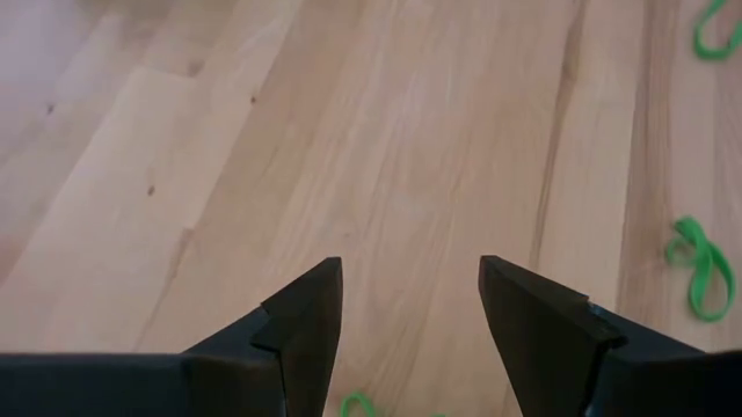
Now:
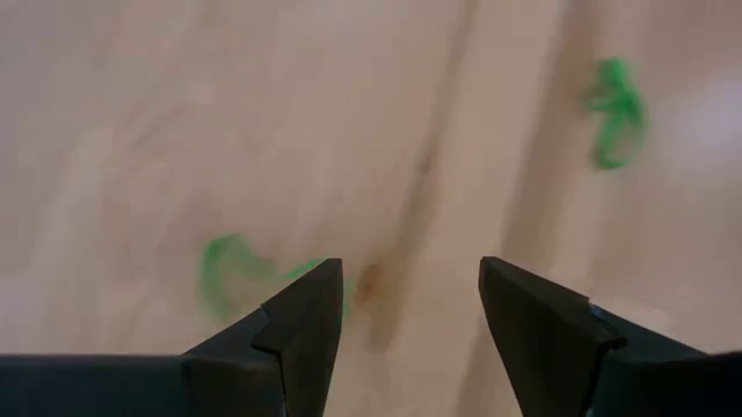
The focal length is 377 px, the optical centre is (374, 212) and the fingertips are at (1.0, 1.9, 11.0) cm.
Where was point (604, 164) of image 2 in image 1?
[701, 317]
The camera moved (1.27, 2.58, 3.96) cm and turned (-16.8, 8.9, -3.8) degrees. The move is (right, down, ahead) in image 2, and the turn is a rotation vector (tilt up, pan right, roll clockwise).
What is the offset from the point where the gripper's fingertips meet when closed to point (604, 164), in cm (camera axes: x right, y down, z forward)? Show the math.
Match in image 1: (701, 317)
Lens distortion: small
With the camera's turn undone = (701, 317) rotated by (16.8, -8.9, 3.8) degrees = (597, 215)
Shift in y = 215 - 164 = 51 px
Pixels from centre = 215 - 212 = 3 px
Depth = (focal length * move down - pixels from centre * move ahead) / shift = (377 * 2.58 - 3 * 3.96) / 51 = (972.66 - 11.88) / 51 = 960.78 / 51 = 18.8 cm
Right of the camera = (x - centre x) * depth / focal length = (604 - 374) * 18.8 / 377 = 11.5 cm
Down from the camera = (y - centre y) * depth / focal length = (164 - 212) * 18.8 / 377 = -2.4 cm
Offset = (right, down, depth) - fingertips = (11.5, -2.4, 18.8) - (1.0, 1.9, 11.0) = (10.5, -4.3, 7.8) cm
Between the fingers? no
